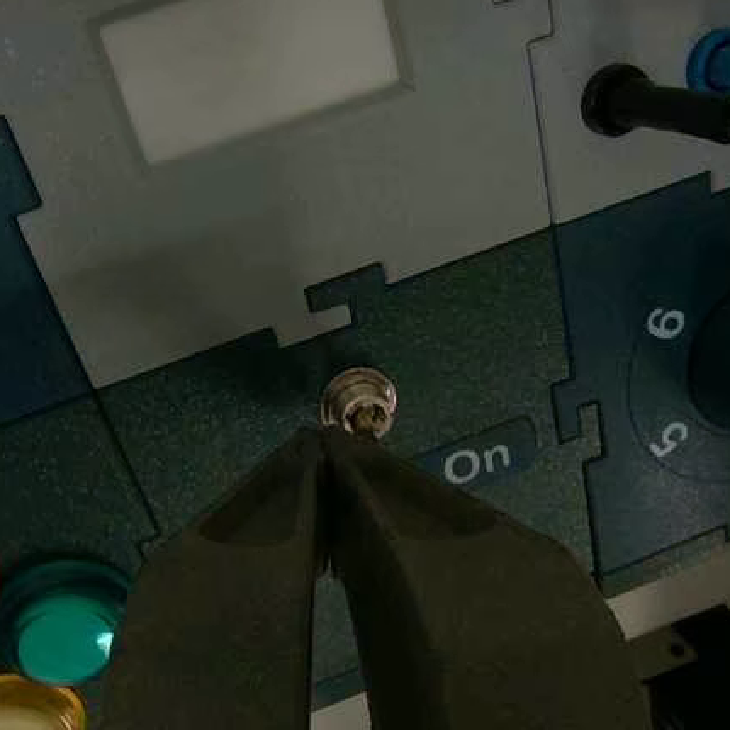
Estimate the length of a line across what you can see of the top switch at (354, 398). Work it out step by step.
Real size: about 1.6 cm
Edges: (323, 391), (396, 408)
Apparent size = sqrt((396 - 323)^2 + (408 - 391)^2) = 75 px
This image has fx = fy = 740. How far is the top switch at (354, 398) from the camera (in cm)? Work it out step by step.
Distance = focal length * real size / apparent size = 740 * 1.6 / 75 = 15.8 cm
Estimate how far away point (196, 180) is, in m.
0.14
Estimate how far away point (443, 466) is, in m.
0.17
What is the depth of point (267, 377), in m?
0.15
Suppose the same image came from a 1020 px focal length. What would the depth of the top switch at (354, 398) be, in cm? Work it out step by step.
Distance = focal length * real size / apparent size = 1020 * 1.6 / 75 = 21.8 cm
